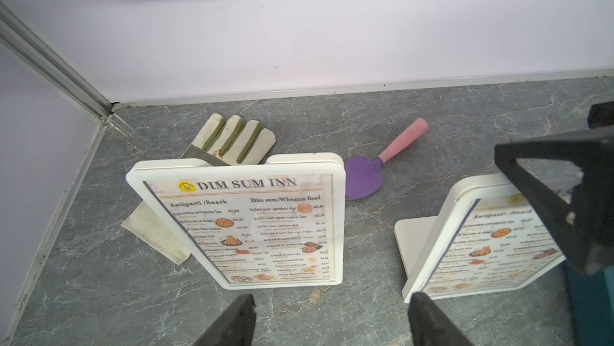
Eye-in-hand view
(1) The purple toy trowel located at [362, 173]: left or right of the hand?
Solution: right
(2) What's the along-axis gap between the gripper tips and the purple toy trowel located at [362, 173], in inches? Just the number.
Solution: 11.8
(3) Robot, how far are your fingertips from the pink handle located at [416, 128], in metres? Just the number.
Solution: 0.376
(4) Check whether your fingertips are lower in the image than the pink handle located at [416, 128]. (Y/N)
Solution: Y
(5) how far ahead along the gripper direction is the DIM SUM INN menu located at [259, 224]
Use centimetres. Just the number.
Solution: 11.4
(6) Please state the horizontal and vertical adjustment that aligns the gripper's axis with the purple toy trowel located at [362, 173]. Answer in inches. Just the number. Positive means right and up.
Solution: 2.6, -3.4
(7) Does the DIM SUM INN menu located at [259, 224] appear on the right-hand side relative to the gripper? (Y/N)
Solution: N
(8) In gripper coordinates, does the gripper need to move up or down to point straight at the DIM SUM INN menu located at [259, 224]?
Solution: down
